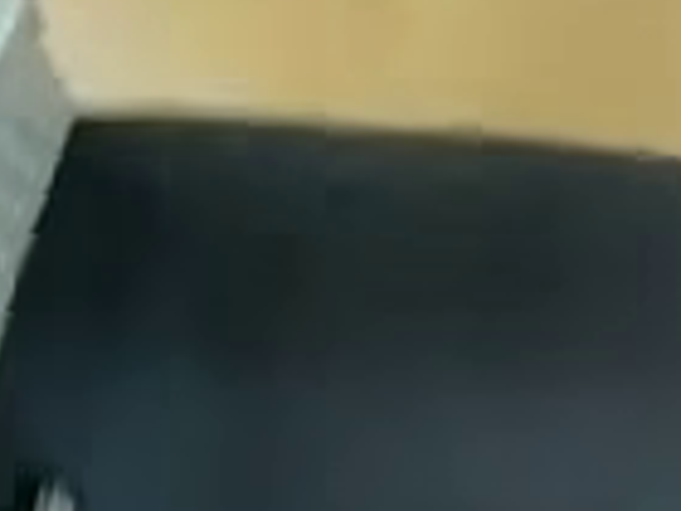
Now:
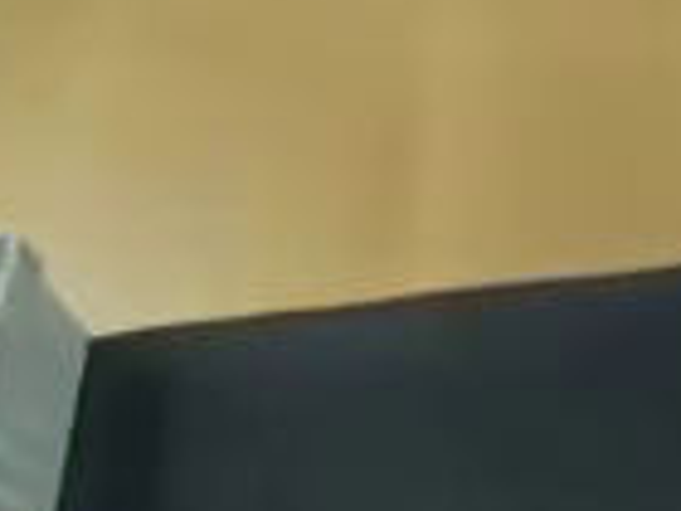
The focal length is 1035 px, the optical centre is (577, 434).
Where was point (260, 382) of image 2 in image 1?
[269, 197]
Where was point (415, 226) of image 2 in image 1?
[398, 33]
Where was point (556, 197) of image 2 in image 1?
[549, 34]
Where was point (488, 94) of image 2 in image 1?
out of view
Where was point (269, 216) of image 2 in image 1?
out of view
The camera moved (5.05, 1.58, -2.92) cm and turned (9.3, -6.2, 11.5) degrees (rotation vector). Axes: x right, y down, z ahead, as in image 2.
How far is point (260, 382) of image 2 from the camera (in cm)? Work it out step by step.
Match in image 1: (269, 197)
Lens distortion: too large to triangulate
Depth by eye ≈ 44.3 cm
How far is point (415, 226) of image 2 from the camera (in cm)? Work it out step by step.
Match in image 1: (398, 33)
Lens distortion: too large to triangulate
Depth by eye ≈ 146.3 cm
